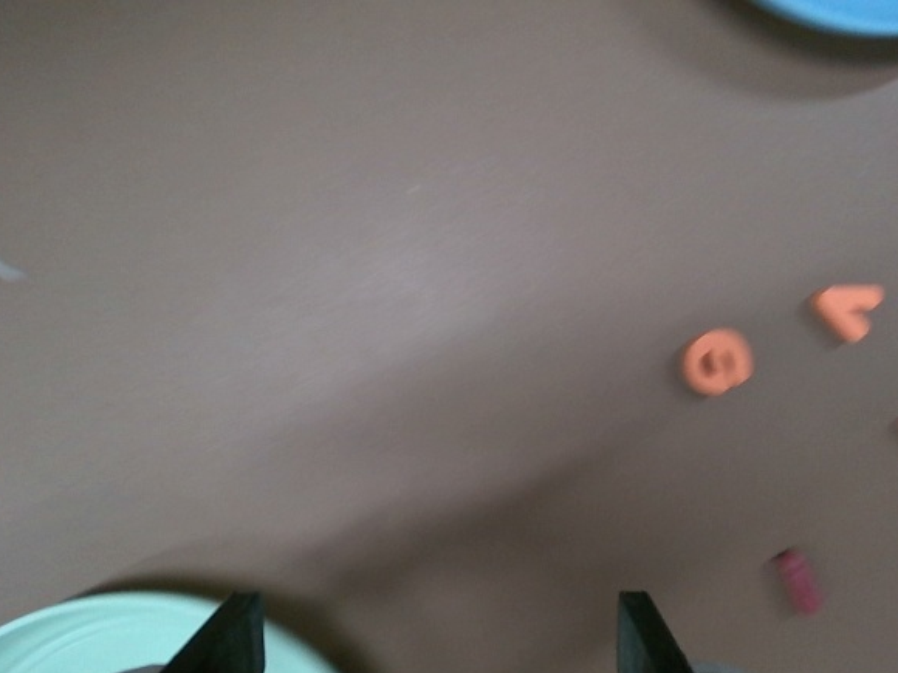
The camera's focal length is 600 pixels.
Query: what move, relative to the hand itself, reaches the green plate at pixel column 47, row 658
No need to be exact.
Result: left by 6 in; down by 2 in; forward by 2 in
